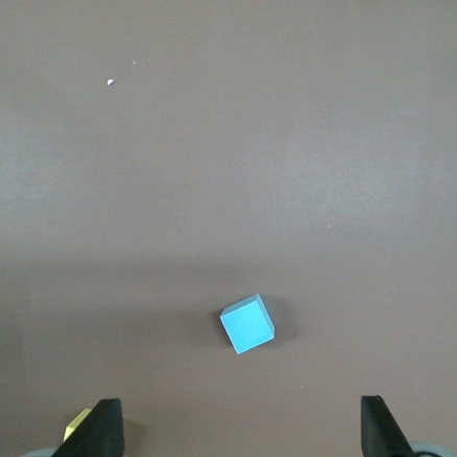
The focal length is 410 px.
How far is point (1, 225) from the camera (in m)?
0.631
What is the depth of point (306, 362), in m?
0.644
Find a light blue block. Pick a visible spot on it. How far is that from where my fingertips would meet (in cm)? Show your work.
Where the fingertips would meet: at (242, 400), depth ≈ 16.4 cm
Light blue block: at (249, 327), depth ≈ 58.2 cm
Forward = object depth - fingertip depth = 58.2 - 16.4 = 41.8 cm
Right of the fingertips ≈ -1.7 cm
Down from the fingertips ≈ 4.7 cm
Total distance = sqrt(forward^2 + right^2 + down^2) = sqrt(41.8^2 + (-1.7)^2 + 4.7^2) = 42.1 cm
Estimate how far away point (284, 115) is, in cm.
61.1
